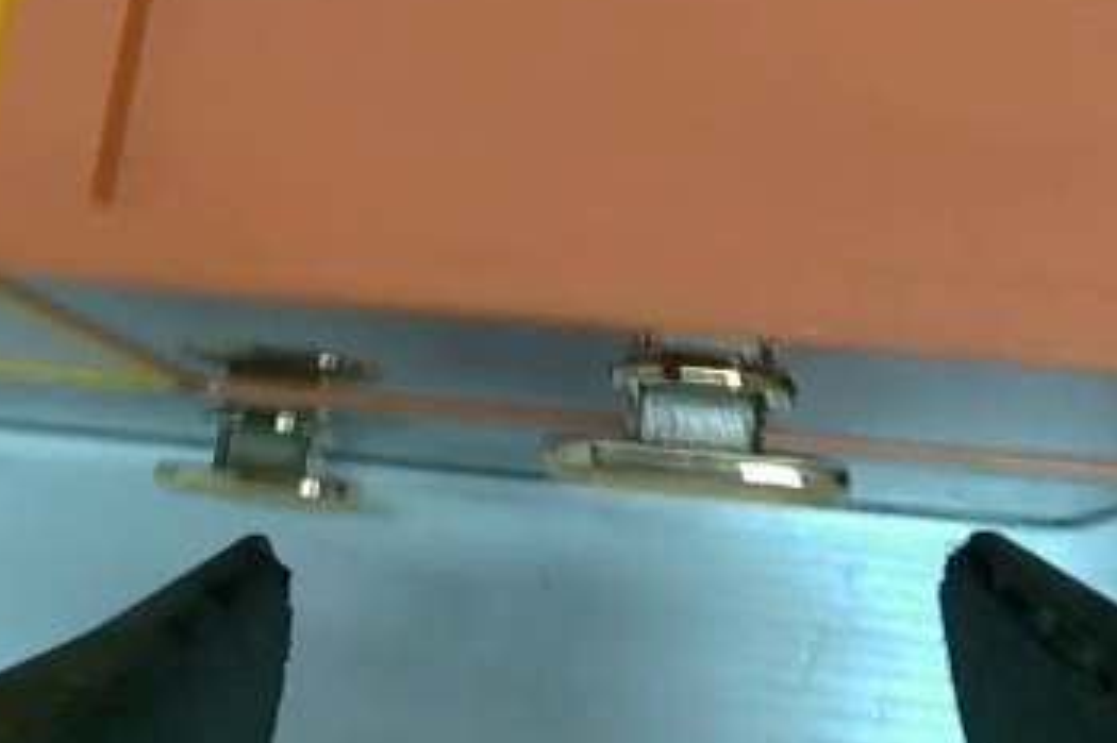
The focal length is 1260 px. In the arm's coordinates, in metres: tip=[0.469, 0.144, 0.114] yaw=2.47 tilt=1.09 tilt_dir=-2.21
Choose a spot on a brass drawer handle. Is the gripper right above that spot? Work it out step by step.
Brass drawer handle: pixel (697, 419)
Going straight down, the gripper lands at: (649, 620)
Offset right in the image ~ 0.011 m
Offset up in the image ~ 0.017 m
Image right, in the arm's axes = (cos(yaw), sin(yaw)) = (cos(2.47), sin(2.47)) = (-0.783, 0.622)
Image up, in the arm's axes = (-sin(yaw), cos(yaw)) = (-0.622, -0.783)
Move = offset right * image right + offset up * image up = 0.011 * (-0.783, 0.622) + 0.017 * (-0.622, -0.783) = (-0.019, -0.006) m
Goal = tip + move = (0.469, 0.144) + (-0.019, -0.006) = (0.450, 0.138) m
Length of the move = sqrt((-0.019)**2 + (-0.006)**2) = 0.01992 m
Lined up (within 0.02 m)? 0.01992 < 0.02, so yes
